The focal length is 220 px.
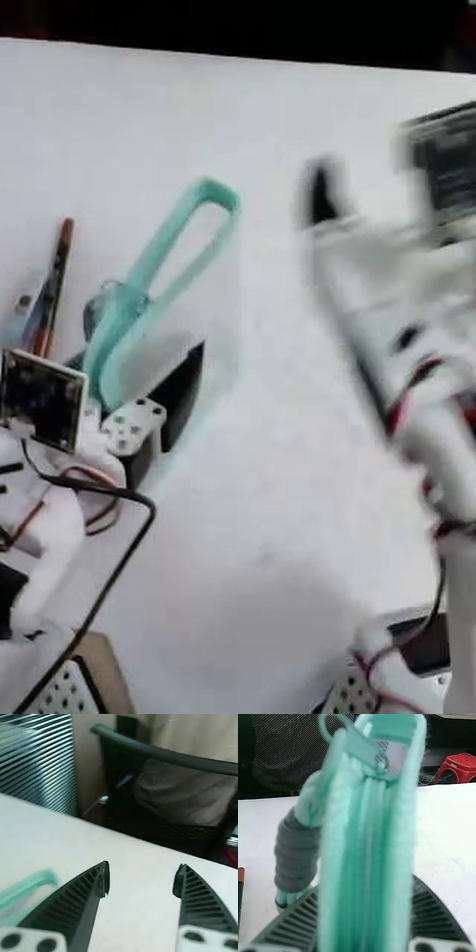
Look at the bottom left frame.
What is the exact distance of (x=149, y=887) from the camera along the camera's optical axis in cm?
45.1

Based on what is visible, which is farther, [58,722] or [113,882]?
[58,722]

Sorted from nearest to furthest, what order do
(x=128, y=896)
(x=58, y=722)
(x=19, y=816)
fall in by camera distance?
(x=128, y=896), (x=19, y=816), (x=58, y=722)

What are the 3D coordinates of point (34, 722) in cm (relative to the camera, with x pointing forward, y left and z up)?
(93.5, 35.0, 45.9)

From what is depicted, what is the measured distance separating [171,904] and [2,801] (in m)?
0.531

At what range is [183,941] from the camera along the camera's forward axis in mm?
74

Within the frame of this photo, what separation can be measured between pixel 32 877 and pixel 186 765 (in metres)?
0.409

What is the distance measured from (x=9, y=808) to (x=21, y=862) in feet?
0.691

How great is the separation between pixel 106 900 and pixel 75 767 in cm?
91.7

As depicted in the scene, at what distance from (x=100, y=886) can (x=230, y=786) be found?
57.0 cm

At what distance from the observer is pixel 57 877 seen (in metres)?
0.453

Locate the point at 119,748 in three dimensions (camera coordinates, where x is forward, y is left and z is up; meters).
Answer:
(0.607, -0.001, 0.229)

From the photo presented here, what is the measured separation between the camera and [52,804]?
3.864 ft

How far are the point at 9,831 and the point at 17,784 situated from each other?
48.7 cm

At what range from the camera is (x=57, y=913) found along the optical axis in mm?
89

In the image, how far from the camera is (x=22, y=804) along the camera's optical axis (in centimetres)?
63.6

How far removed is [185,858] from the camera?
518 millimetres

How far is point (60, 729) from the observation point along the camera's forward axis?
3.474ft

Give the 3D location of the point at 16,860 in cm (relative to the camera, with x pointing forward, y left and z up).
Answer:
(48.2, 21.8, -5.9)

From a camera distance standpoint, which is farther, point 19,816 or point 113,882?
point 19,816

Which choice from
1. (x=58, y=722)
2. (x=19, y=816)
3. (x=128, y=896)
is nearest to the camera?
(x=128, y=896)

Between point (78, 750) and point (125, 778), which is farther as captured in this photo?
point (78, 750)

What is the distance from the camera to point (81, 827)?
575mm
